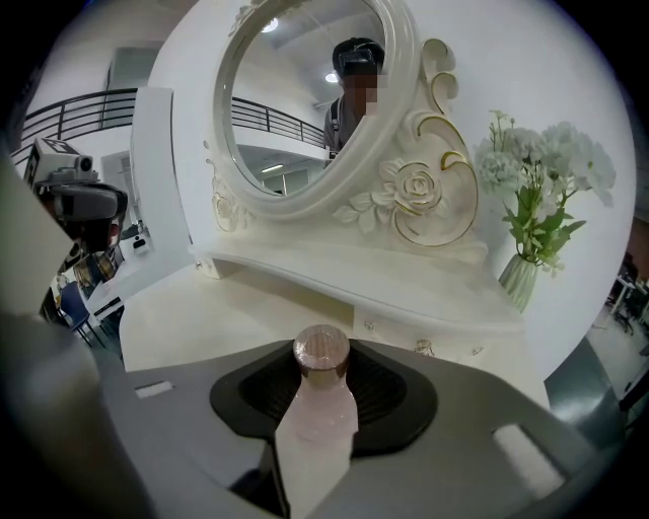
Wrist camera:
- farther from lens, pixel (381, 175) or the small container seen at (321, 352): pixel (381, 175)
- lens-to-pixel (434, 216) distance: 17.4 cm
